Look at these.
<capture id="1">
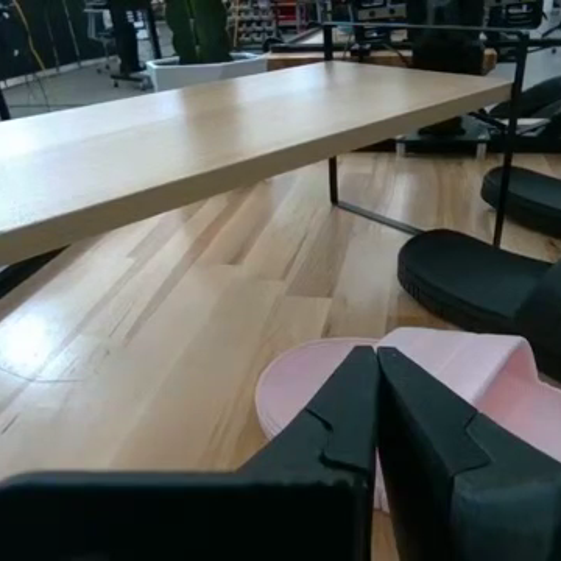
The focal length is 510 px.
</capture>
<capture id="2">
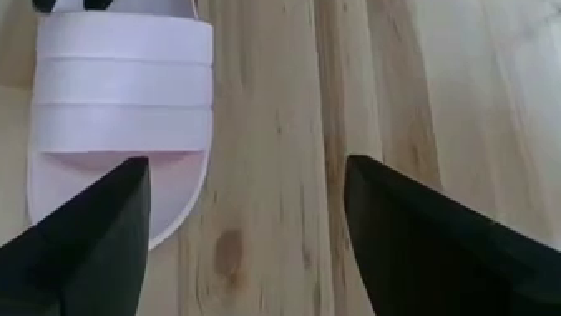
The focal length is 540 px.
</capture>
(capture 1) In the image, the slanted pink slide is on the right.
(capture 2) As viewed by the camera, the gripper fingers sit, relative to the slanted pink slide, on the right.
